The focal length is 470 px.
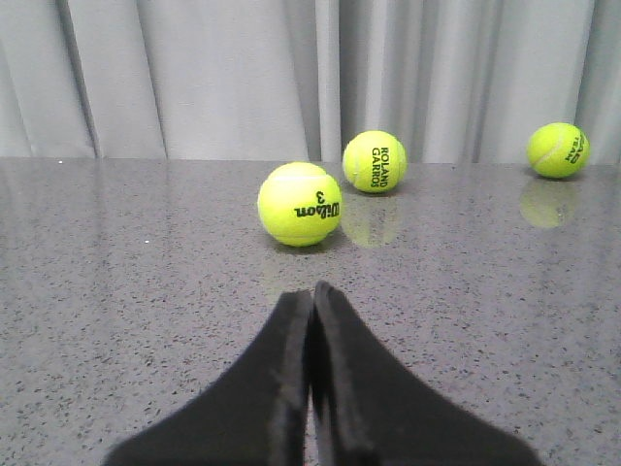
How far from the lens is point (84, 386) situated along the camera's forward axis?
23.9 centimetres

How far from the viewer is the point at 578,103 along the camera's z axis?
623 millimetres

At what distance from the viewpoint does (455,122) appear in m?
0.626

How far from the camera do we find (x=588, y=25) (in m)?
0.572

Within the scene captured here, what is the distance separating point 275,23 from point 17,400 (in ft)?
1.608

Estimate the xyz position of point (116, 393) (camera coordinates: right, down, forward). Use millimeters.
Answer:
(-95, 89, 233)

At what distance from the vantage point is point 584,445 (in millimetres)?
203

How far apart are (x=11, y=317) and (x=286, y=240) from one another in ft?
0.617

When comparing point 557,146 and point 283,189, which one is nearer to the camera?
point 283,189

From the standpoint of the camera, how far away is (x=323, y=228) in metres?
0.369

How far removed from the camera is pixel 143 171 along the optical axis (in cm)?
60.9

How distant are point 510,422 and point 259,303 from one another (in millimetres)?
159

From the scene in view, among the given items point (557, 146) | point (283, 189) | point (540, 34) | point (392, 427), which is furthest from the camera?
point (540, 34)

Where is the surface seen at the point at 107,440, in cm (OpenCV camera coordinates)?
(-8.8, 9.9, 20.7)

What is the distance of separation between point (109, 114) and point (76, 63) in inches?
2.94

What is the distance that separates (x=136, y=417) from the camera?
0.719 feet

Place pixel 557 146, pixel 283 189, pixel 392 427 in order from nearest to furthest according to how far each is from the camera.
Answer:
pixel 392 427
pixel 283 189
pixel 557 146

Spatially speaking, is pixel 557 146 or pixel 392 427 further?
pixel 557 146

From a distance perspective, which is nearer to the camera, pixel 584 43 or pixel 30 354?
pixel 30 354

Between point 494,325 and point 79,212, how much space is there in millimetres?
391

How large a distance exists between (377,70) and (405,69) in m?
0.041

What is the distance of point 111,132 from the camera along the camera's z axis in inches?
25.41

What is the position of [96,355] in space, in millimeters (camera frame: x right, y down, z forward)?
(-117, 79, 262)
